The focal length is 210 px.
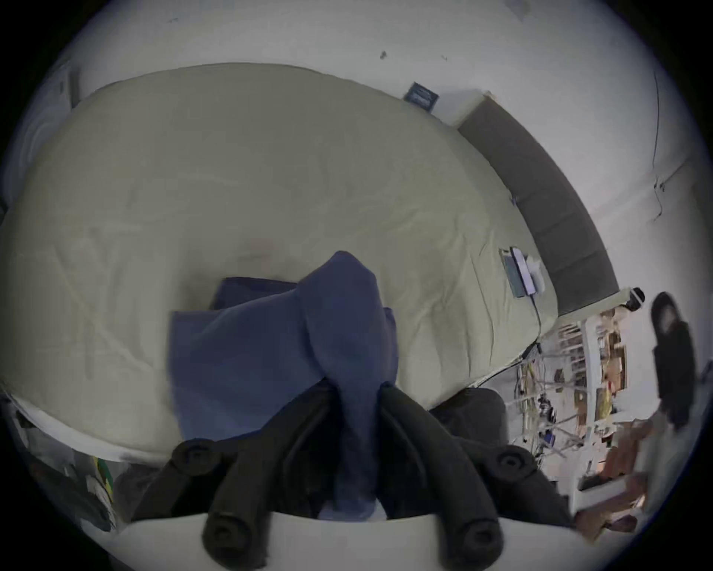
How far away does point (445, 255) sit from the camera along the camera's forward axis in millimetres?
362

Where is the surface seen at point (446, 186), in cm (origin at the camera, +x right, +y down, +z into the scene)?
(22.8, -25.7, 47.0)

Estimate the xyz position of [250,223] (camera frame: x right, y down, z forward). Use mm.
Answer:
(-127, -74, 223)

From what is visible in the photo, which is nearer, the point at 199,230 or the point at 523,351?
the point at 199,230

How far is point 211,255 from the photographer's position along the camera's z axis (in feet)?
0.63

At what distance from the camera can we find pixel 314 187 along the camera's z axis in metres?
0.28

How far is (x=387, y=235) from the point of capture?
1.025 feet

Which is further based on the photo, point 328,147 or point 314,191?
point 328,147

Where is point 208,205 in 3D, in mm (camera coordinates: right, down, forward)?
(-183, -100, 205)

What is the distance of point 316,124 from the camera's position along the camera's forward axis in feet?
1.16

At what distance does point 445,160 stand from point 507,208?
301 millimetres

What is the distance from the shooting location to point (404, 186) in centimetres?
38.5

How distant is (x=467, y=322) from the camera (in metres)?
0.33

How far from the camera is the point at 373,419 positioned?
0.08 m

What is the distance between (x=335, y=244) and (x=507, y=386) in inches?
58.29

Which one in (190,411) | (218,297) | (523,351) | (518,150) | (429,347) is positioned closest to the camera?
(190,411)

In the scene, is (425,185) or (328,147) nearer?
(328,147)

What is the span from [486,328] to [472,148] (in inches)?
34.90

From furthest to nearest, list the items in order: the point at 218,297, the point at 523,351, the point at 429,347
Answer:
1. the point at 523,351
2. the point at 429,347
3. the point at 218,297

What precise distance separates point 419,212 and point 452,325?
0.21m

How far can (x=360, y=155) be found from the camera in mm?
365

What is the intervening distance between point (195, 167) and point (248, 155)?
0.08 m

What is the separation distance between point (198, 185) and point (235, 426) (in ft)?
0.92
